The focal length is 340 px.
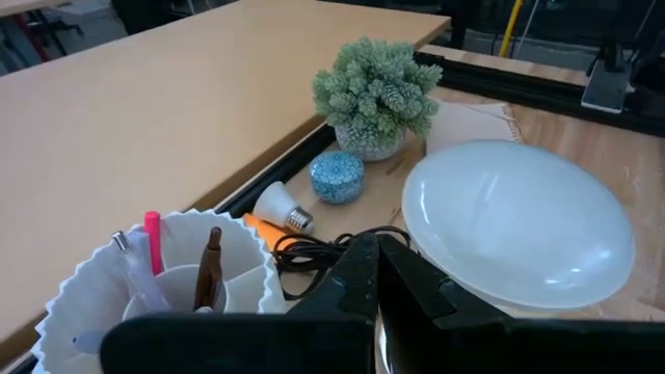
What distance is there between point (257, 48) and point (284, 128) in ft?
1.23

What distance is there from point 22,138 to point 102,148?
0.16 m

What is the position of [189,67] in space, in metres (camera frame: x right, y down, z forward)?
(-0.317, -0.268, 0.725)

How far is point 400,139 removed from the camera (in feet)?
1.29

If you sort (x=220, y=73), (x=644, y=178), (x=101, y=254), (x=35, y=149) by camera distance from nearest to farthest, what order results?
(x=101, y=254)
(x=644, y=178)
(x=35, y=149)
(x=220, y=73)

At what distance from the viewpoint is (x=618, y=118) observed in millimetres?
466

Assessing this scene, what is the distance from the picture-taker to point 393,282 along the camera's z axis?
0.259 ft

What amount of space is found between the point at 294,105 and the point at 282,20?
50.9 centimetres

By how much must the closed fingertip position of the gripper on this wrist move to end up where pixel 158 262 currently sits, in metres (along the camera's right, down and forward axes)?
(-0.120, 0.025, 0.098)

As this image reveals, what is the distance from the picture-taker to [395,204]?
383mm

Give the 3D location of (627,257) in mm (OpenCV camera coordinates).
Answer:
(123, 28, 140)

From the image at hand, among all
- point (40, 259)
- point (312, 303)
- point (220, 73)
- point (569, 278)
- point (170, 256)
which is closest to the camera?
point (312, 303)

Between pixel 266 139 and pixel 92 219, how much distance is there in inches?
9.43

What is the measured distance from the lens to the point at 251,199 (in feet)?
1.24

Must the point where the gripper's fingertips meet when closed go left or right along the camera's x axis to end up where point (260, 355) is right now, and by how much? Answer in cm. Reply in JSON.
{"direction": "left", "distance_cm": 1.8}

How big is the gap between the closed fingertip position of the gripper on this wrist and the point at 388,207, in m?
0.28

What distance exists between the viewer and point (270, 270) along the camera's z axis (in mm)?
181

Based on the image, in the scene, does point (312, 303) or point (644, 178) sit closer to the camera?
point (312, 303)

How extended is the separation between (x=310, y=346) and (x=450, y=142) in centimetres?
45.2

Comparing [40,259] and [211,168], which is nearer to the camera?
[40,259]

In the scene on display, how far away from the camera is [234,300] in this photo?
193mm

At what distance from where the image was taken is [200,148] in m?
0.49

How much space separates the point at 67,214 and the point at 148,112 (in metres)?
0.24

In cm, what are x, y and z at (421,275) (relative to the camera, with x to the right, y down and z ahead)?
(1.9, 1.9, 7.4)

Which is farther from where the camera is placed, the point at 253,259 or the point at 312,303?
the point at 253,259

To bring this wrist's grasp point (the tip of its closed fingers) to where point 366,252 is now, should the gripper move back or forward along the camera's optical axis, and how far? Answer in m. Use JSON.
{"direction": "back", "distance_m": 0.022}

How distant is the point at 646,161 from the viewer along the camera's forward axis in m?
0.42
